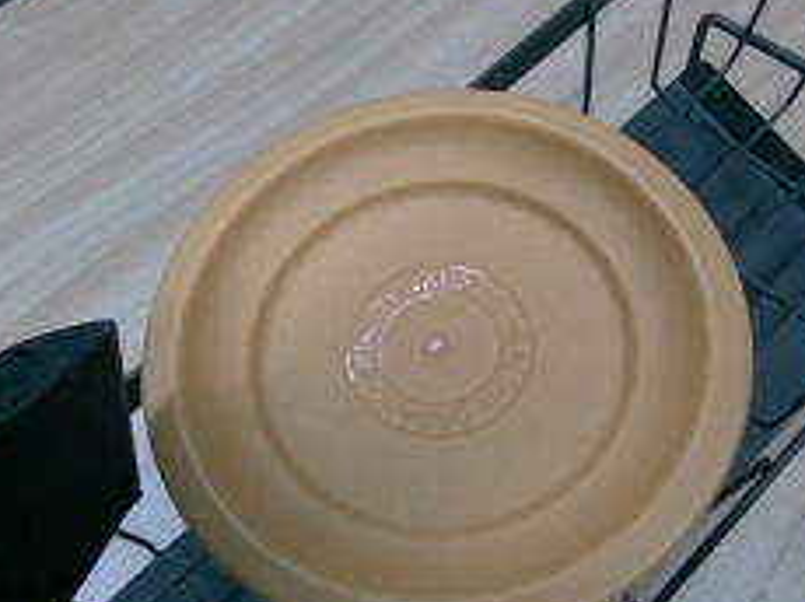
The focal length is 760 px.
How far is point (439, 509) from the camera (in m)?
0.094
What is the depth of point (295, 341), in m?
0.106
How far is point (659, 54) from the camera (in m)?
0.211
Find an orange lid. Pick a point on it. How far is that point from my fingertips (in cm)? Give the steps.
Where the fingertips would meet: at (491, 360), depth ≈ 11.2 cm
Orange lid: at (453, 351), depth ≈ 10.4 cm
Forward = object depth − fingertip depth = 10.4 − 11.2 = -0.8 cm
Right of the fingertips ≈ -0.6 cm
Down from the fingertips ≈ -0.1 cm
Distance = √(forward² + right² + down²) = √((-0.8)² + (-0.6)² + (-0.1)²) = 1.0 cm
